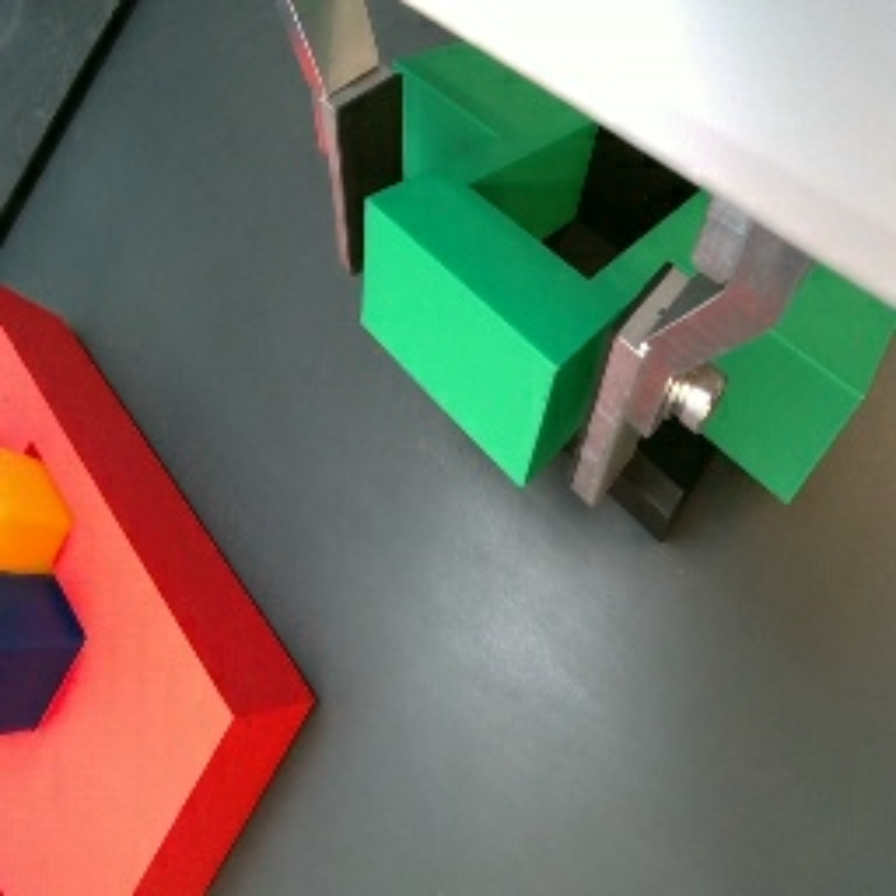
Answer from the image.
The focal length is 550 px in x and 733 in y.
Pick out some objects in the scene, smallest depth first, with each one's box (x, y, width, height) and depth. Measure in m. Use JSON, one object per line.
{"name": "red board", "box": [0, 287, 312, 609], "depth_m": 0.180}
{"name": "dark blue block", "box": [0, 574, 84, 161], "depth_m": 0.188}

